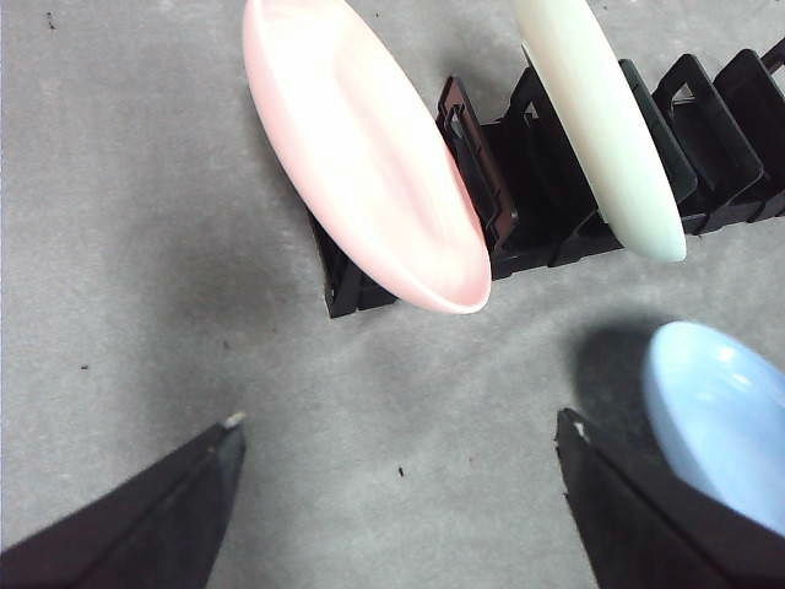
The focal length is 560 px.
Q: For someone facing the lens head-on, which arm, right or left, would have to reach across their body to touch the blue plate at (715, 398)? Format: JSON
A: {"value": "right"}
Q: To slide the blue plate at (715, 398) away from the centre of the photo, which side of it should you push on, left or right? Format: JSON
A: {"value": "left"}
